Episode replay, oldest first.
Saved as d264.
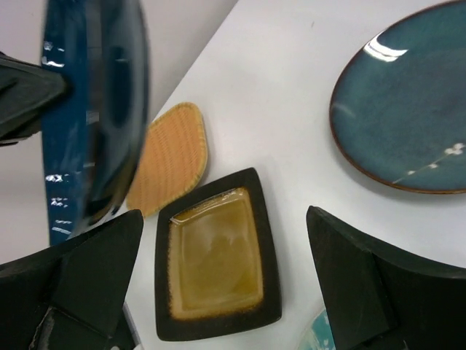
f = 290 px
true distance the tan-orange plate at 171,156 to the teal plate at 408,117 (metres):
0.374
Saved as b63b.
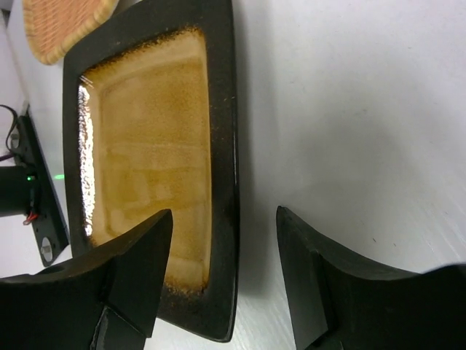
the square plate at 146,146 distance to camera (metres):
0.210
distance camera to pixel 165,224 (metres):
0.135
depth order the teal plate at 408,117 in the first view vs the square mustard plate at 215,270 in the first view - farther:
square mustard plate
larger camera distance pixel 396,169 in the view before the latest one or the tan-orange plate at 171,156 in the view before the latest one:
tan-orange plate at 171,156 in the view before the latest one
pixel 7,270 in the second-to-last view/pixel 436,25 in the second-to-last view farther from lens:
pixel 436,25 in the second-to-last view
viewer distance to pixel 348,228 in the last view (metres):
0.131
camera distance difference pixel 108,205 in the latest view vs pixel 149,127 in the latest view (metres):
0.044
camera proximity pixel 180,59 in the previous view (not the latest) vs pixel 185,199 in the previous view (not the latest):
pixel 185,199 in the previous view (not the latest)
